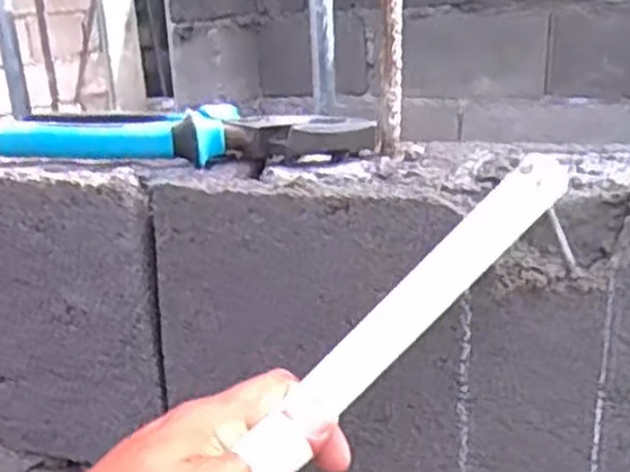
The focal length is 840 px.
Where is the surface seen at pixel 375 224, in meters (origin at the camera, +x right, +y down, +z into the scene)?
(0.029, -0.004, 0.409)

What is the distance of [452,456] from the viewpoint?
0.43 m

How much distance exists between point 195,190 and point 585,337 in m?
0.21

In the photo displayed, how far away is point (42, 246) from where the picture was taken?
0.49 meters

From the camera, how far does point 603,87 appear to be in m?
1.95

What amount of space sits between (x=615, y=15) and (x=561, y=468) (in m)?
1.70

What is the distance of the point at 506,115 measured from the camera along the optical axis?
2.01 meters

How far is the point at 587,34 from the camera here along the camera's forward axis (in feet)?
6.36

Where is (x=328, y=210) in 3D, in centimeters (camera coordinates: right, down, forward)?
(0.6, -1.2, 41.5)

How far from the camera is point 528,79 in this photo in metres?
2.00

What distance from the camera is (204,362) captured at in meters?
0.47

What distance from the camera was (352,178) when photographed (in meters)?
0.44

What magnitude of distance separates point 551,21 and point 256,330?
168.5cm

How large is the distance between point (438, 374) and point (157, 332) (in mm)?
166

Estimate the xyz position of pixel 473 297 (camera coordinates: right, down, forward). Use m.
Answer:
(0.075, 0.030, 0.401)

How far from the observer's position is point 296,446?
1.079 ft
